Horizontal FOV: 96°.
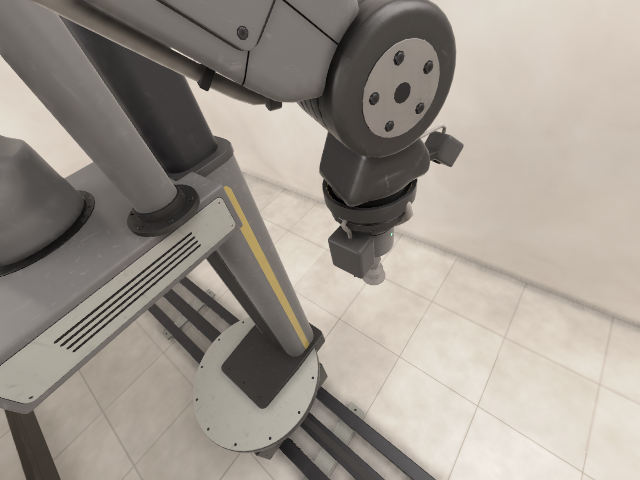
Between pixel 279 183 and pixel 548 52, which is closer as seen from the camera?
pixel 548 52

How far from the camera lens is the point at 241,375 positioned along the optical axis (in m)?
0.963

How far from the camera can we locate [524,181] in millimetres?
997

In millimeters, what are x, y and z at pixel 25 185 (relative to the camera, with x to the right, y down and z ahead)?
(-328, -61, 322)

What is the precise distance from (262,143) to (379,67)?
185.2 centimetres

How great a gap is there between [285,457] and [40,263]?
1.020 meters

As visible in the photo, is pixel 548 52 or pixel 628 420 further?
pixel 628 420

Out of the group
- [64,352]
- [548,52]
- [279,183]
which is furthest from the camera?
[279,183]

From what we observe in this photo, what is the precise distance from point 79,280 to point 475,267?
4.817ft

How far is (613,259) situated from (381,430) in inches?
39.09

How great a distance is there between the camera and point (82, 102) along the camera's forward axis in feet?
0.811

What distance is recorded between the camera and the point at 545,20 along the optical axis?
0.709m

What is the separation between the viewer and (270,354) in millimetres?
994

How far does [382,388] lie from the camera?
1105 mm

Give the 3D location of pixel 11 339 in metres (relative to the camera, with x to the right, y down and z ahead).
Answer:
(-0.289, 0.093, 0.271)

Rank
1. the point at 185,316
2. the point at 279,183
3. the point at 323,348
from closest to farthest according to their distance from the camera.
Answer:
1. the point at 323,348
2. the point at 185,316
3. the point at 279,183

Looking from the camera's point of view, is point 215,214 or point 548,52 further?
point 548,52

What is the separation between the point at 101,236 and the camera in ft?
1.158

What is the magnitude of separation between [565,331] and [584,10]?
3.476ft

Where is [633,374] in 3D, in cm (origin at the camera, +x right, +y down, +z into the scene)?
(108.7, 46.6, 100.1)

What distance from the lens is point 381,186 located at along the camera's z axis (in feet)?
0.599

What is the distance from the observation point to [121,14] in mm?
89

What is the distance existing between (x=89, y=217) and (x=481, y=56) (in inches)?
40.49
